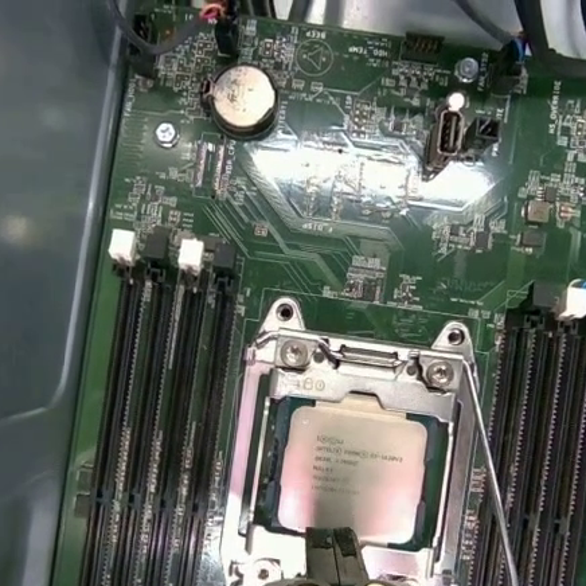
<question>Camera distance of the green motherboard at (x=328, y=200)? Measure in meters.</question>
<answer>0.174 meters</answer>
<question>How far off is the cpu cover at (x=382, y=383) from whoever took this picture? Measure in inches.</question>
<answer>6.5 inches</answer>
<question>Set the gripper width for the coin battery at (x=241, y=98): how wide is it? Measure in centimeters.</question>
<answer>2.2 centimeters</answer>
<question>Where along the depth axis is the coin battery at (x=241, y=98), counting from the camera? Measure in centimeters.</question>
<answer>16.8 centimeters</answer>
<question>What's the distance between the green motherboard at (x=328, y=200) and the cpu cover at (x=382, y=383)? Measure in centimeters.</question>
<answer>6.2 centimeters</answer>
